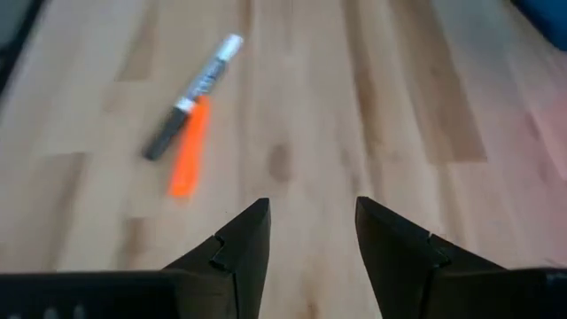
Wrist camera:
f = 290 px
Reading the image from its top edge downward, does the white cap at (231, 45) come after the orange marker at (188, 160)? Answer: no
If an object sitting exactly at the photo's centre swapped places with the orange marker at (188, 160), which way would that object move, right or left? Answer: left
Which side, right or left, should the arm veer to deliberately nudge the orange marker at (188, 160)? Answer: left
